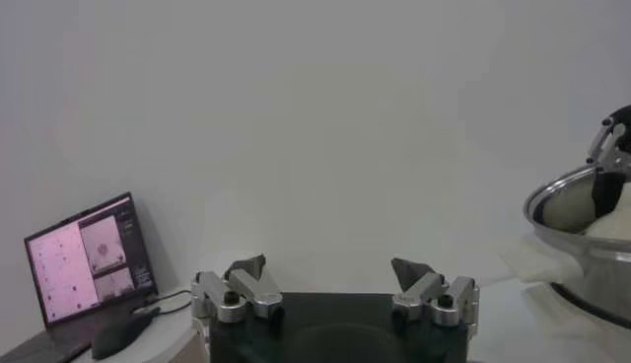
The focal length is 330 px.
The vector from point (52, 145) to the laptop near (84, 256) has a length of 302 mm.
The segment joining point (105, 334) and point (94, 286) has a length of 380 mm.
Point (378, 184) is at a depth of 661 mm.
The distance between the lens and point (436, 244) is 648 mm.
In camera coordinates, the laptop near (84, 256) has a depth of 815 mm.
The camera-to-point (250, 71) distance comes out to 694 mm.
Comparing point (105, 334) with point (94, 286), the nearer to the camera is point (105, 334).
